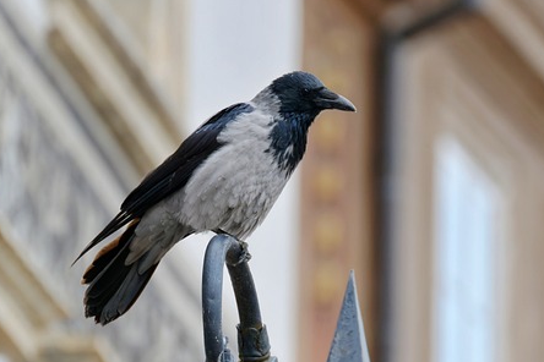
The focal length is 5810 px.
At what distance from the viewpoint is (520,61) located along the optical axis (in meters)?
37.2

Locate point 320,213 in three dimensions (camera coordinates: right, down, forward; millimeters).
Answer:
(264, 177, 31680)

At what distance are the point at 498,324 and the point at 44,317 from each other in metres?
16.7

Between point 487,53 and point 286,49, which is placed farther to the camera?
point 487,53

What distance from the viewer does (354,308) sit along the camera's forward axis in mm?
11520

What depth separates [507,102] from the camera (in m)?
37.0

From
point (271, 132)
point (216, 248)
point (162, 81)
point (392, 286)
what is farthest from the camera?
point (392, 286)

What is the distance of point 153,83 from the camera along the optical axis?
23582 millimetres

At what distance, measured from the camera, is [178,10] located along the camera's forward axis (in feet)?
83.1

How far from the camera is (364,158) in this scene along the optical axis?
3263 cm

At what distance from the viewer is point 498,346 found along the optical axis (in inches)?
1419

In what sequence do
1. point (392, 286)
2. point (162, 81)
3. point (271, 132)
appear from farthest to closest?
point (392, 286) → point (162, 81) → point (271, 132)

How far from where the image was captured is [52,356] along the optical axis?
67.4 feet

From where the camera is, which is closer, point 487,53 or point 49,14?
point 49,14

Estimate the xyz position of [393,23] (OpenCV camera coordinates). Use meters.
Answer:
(0.70, -0.91, 33.44)

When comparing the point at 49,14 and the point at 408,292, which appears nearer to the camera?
the point at 49,14

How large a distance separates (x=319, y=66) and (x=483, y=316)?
393cm

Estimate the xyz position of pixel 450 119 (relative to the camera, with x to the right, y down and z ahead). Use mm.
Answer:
(1084, -376, 35320)

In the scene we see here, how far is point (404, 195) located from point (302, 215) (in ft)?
4.61

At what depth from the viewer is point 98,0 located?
2341 centimetres

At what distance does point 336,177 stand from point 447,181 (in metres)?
2.86

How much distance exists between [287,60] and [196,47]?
1739mm

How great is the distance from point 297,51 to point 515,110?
8528mm
